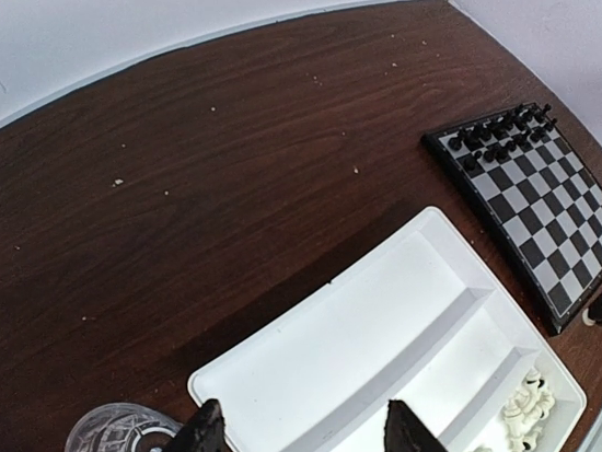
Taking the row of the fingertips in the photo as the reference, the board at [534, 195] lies above it.
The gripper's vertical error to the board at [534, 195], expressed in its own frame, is 44 millimeters down.
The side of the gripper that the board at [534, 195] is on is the right.
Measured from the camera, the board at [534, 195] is 407 millimeters away.
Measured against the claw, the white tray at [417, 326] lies right.
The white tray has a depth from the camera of 321 millimeters.
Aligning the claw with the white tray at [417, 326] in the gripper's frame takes 104 millimeters to the right and 129 millimeters down.
